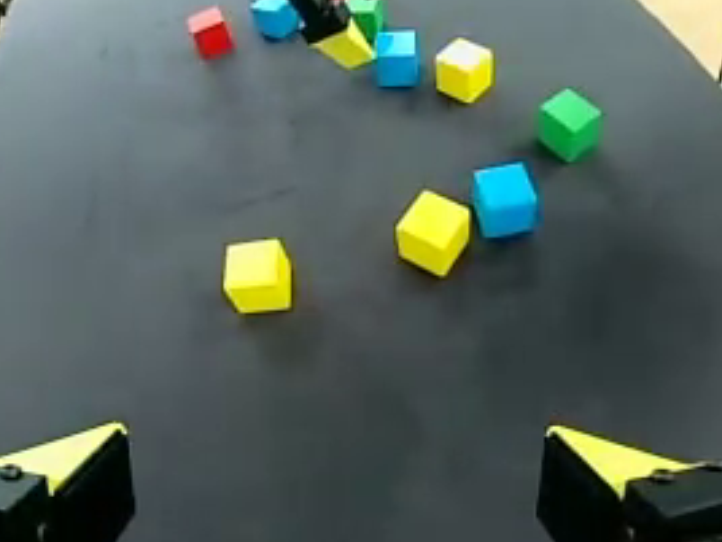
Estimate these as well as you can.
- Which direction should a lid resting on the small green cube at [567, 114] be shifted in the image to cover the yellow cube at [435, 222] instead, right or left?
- left
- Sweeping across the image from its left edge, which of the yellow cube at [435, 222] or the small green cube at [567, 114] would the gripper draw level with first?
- the yellow cube
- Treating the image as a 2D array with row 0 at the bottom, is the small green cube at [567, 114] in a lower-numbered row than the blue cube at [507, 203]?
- no
